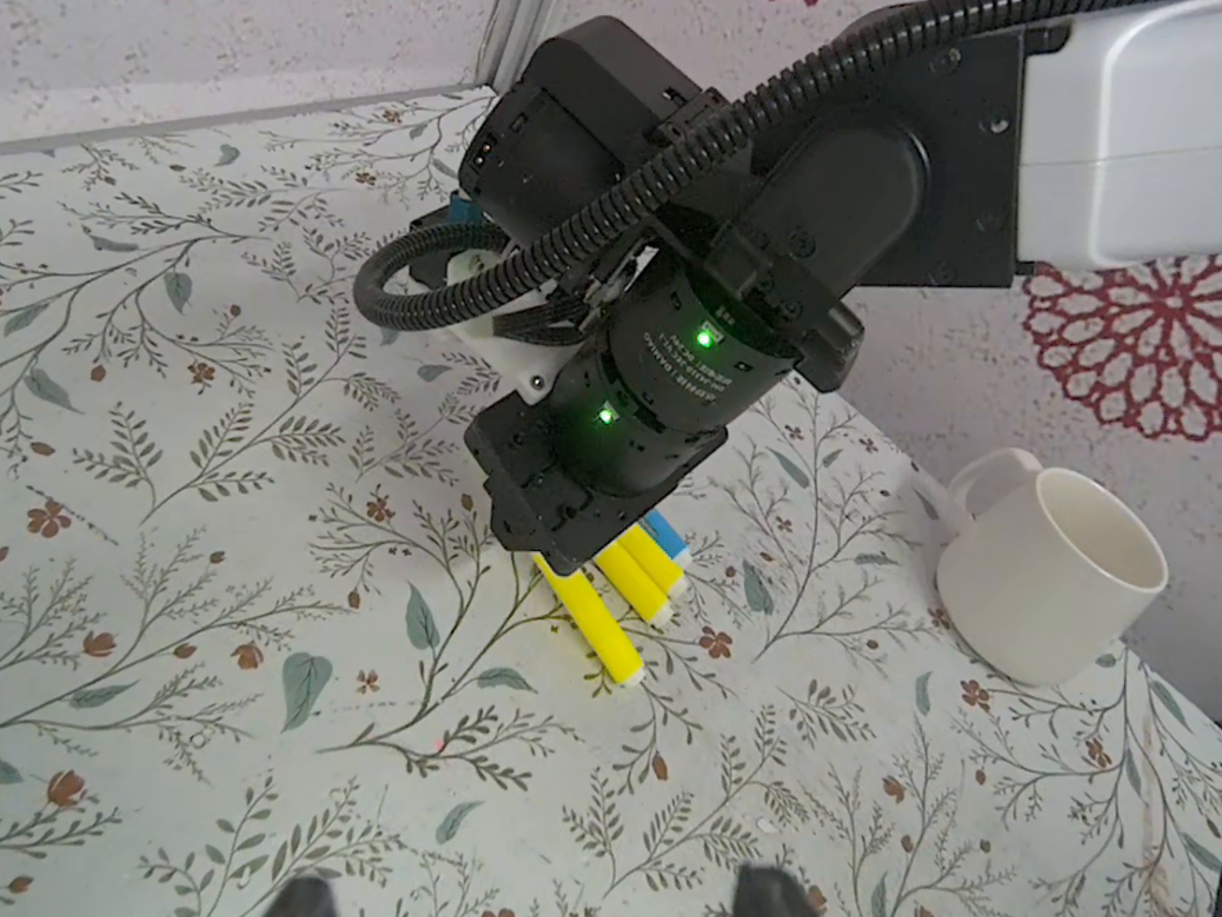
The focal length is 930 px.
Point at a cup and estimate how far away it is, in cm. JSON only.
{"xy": [1054, 571], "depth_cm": 49.9}
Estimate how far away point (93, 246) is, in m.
0.493
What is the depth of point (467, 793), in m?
0.366
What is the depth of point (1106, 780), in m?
0.506
